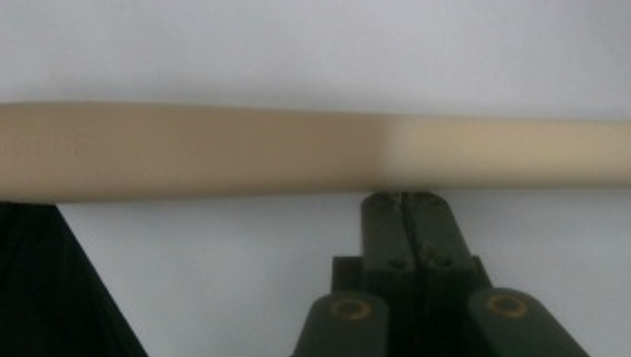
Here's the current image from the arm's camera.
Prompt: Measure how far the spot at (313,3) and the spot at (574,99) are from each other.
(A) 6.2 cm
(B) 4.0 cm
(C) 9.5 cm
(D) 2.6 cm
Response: (A) 6.2 cm

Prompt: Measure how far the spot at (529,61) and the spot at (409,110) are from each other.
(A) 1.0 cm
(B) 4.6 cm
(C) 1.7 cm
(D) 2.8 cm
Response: (D) 2.8 cm

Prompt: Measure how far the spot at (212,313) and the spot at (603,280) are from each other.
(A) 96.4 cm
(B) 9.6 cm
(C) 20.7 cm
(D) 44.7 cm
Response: (B) 9.6 cm

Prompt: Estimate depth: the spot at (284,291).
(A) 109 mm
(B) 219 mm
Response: (A) 109 mm

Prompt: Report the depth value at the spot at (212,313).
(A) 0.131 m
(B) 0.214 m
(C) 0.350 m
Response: (A) 0.131 m

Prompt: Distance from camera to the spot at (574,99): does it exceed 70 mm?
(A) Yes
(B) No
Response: (A) Yes

